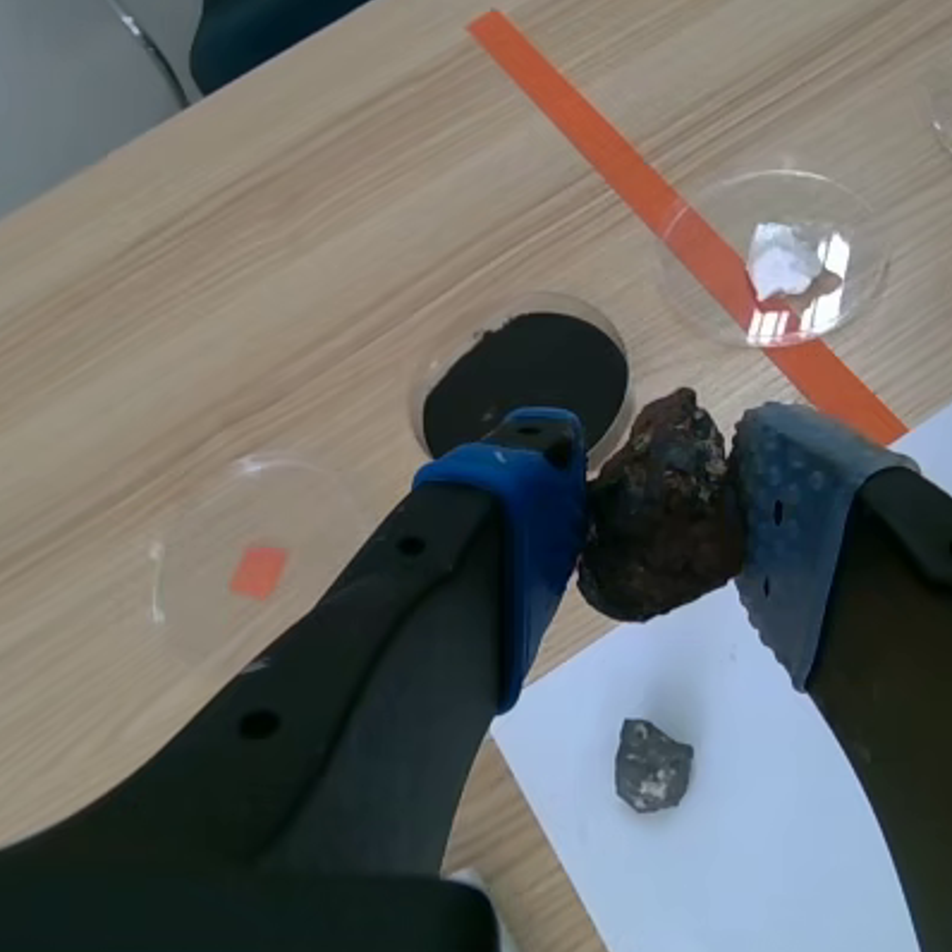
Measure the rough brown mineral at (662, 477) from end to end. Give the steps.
Physical size ≈ 3.3 cm
Opposite edges: (662, 398), (662, 613)
Size in the image = 613 − 398 = 215 px
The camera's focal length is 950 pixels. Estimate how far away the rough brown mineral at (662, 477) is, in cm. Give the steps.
Distance from the camera = focal length × physical size / size in the image = 950 × 3.3 / 215 = 14.6 cm
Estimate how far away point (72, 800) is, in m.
0.332
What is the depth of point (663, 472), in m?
0.139
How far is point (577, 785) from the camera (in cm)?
29.8
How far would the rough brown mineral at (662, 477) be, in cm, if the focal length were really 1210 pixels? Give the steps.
Distance from the camera = focal length × physical size / size in the image = 1210 × 3.3 / 215 = 18.6 cm
